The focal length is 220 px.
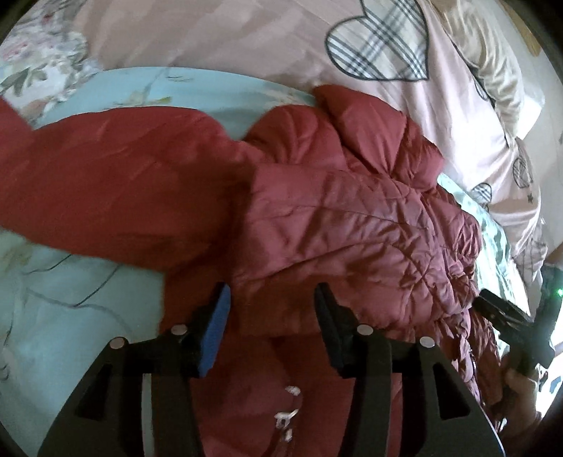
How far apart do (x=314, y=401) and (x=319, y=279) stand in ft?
0.297

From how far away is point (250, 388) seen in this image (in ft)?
0.351

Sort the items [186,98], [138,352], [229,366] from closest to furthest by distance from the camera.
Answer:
[138,352], [229,366], [186,98]

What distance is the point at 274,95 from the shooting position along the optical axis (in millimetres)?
274

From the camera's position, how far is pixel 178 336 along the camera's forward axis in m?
0.068

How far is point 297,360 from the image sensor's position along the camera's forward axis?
13.0 centimetres

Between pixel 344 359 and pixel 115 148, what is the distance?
22.3cm

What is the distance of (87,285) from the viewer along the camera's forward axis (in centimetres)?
11.9

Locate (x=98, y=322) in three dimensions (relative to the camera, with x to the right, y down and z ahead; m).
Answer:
(-0.138, 0.072, 0.111)

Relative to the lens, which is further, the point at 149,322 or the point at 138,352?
the point at 149,322

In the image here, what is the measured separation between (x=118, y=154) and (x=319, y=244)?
0.184 m

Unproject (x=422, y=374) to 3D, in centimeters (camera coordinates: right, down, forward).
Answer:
(4.7, 4.7, 4.8)

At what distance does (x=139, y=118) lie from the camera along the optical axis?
0.165 meters

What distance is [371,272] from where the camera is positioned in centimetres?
16.1

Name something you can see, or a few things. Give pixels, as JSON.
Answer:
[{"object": "cream pillow", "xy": [495, 70]}, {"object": "dark-red quilted jacket", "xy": [353, 219]}]

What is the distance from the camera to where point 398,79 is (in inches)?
10.31

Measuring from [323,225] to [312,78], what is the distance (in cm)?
25.9

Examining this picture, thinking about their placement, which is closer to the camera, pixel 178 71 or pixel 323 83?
pixel 178 71
